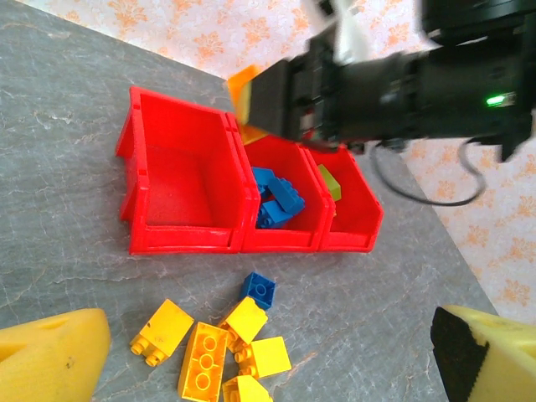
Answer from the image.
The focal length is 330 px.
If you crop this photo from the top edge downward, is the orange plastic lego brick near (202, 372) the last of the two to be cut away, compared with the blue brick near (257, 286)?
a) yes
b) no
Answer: a)
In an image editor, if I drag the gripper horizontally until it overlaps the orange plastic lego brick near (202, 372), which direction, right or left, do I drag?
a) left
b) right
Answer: a)
